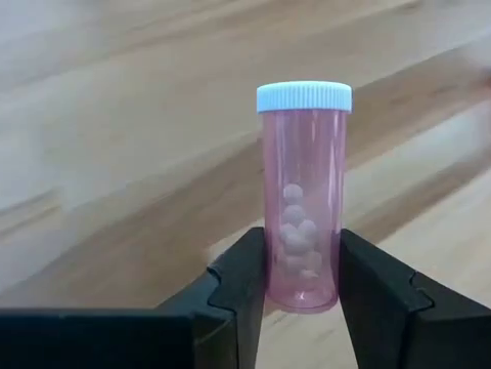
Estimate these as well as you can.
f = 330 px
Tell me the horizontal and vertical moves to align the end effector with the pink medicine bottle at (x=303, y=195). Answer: Approximately 0.1 inches left and 0.9 inches up.
